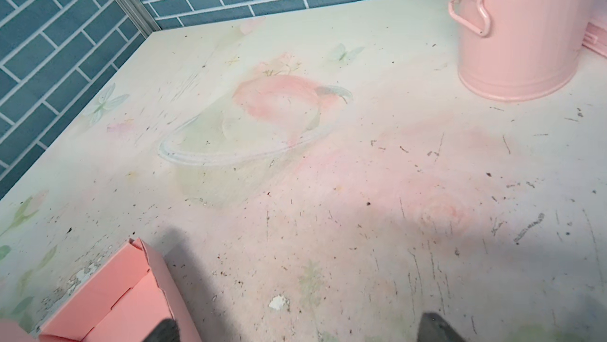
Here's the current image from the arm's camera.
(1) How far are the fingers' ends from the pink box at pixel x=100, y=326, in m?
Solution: 0.298
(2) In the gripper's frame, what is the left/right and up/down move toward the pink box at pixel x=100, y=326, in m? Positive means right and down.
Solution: (-0.183, 0.189)
